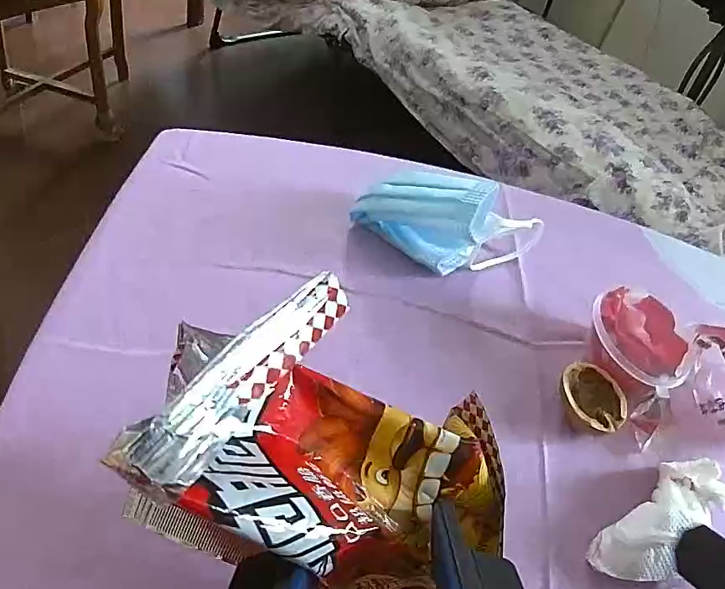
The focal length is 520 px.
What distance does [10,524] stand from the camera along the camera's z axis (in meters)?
0.143

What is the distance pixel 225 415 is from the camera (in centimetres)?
8.2

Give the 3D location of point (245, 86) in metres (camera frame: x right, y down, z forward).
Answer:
(-0.339, -0.617, 1.399)

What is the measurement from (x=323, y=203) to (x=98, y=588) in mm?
216

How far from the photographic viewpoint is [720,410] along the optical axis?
0.217 metres

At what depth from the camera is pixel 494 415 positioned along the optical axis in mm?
205

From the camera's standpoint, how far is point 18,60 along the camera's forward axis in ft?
4.889

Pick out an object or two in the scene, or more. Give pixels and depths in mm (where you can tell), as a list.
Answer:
- table (225, 209): 267 mm
- bed (586, 100)

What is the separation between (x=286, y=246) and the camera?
0.253 metres

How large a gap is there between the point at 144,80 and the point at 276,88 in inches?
16.28

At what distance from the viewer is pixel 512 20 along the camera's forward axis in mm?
1271

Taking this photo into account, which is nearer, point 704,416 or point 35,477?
point 35,477

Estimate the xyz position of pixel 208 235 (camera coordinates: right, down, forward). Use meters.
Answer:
(-0.077, -0.031, 0.252)

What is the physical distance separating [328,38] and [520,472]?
1107 millimetres

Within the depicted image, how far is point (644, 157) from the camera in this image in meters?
0.729

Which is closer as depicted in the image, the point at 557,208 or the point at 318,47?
the point at 557,208

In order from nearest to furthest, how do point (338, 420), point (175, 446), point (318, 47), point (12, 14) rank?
point (175, 446) → point (338, 420) → point (12, 14) → point (318, 47)

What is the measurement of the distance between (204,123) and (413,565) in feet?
4.299
